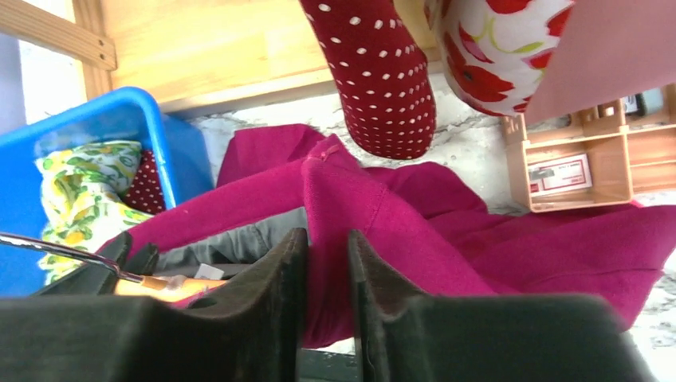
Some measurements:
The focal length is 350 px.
Are the camera and the spot at pixel (304, 50) separated by more than 19 cm? Write 1 for yes and 0 for no.
Answer: 1
Distance of the spot at pixel (485, 107) from the lens? A rough figure will do.
Answer: 27 cm
Which is the closer of the two, the spot at pixel (554, 80) or the spot at pixel (500, 157)?
Answer: The spot at pixel (554, 80)
the depth at the spot at pixel (117, 96)? A rough figure will do.
Answer: 41 cm
What's the z-distance of the spot at pixel (30, 37) from the camera? A rough figure will do.
Answer: 44 cm
Tell me how far into the scene the spot at pixel (284, 53) sits, measured from the camera. A rough figure will do.
Answer: 47 cm
